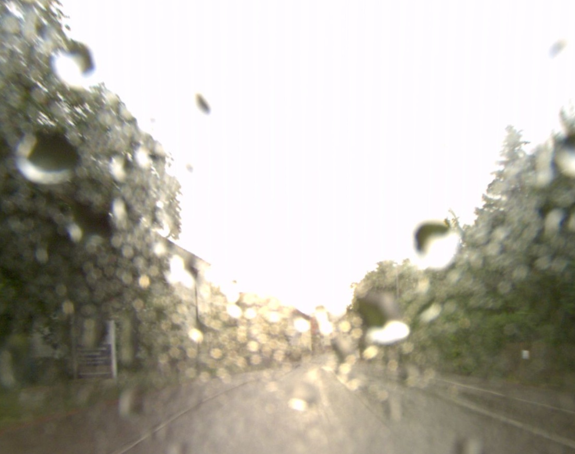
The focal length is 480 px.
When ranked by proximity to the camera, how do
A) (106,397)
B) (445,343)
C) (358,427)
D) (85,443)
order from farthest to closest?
(445,343) > (106,397) > (358,427) > (85,443)

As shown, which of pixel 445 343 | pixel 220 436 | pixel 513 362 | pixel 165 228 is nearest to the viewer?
pixel 220 436

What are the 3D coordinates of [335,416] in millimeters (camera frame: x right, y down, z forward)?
(1029, 4030, 9718)

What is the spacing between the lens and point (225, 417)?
9379 mm

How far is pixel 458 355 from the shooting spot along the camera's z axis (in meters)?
20.4

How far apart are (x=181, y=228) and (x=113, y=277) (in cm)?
341

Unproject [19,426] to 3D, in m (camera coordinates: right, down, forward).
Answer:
(-4.80, 3.47, 7.65)

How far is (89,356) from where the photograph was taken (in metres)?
12.9

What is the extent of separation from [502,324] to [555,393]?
4480 millimetres

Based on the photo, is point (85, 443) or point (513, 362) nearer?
point (85, 443)

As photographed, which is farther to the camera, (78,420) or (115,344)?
(115,344)

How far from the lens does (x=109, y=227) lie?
10.2 m

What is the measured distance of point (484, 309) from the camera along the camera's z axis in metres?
18.5

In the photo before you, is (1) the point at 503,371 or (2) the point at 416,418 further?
(1) the point at 503,371

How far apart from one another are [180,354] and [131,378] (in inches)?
203

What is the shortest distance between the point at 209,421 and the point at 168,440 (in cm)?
168

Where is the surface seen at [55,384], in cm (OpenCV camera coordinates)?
(-756, 499, 1434)

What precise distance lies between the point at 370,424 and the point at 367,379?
1411 centimetres

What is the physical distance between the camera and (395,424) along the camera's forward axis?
8666 mm

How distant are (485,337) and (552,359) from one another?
4.44m

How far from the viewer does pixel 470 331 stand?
18693 mm

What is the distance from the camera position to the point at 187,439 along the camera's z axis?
7.24 metres

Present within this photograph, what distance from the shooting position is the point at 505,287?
19.6 m
